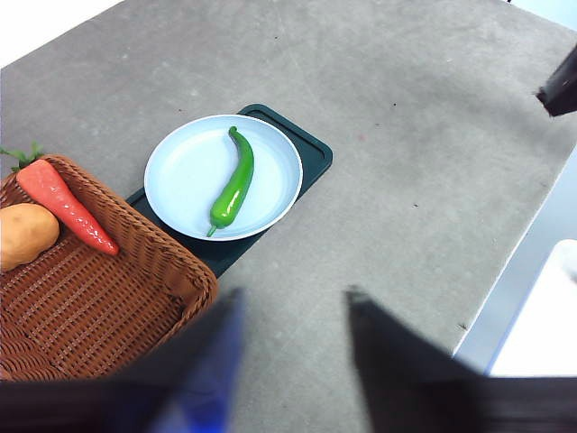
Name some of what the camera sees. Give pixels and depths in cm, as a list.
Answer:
- plate [184, 170]: 55.2 cm

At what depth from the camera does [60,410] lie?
52mm

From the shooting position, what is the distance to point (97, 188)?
46.8cm

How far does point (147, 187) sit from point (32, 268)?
0.154 metres

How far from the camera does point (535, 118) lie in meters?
0.627

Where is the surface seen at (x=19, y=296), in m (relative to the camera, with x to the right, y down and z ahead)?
(-0.301, 0.087, 0.449)

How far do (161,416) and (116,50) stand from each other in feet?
2.415

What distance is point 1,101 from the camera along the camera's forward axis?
0.615 m

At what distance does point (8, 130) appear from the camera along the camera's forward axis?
58.7 cm

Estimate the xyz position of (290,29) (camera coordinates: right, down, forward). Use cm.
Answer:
(-0.8, -33.1, 72.4)

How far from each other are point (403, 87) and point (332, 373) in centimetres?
45.5

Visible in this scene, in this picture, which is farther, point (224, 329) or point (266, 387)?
point (266, 387)

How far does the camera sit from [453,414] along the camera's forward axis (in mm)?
64

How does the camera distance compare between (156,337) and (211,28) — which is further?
(211,28)

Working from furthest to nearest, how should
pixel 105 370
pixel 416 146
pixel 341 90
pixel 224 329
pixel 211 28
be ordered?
pixel 211 28 > pixel 341 90 > pixel 416 146 > pixel 105 370 > pixel 224 329

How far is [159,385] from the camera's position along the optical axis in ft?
0.236

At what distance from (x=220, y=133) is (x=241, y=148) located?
1.85 inches

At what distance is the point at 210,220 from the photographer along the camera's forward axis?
50.2cm
